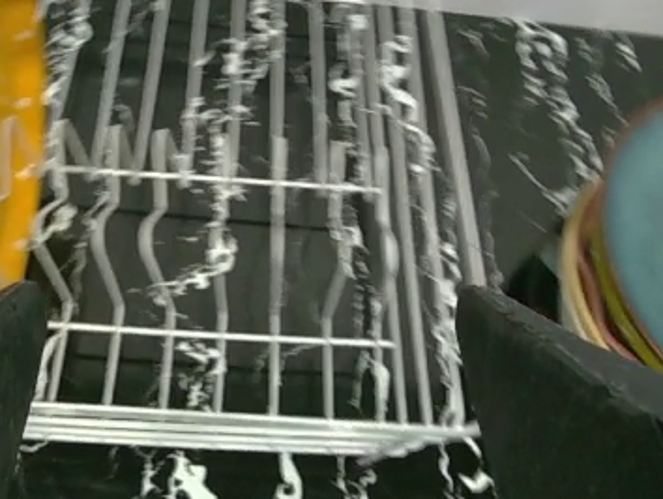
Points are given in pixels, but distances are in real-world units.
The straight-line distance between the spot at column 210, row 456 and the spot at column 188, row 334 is 7 centimeters.
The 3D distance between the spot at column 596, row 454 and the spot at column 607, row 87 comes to 59 centimeters.
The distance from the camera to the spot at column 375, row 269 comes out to 49 centimeters.
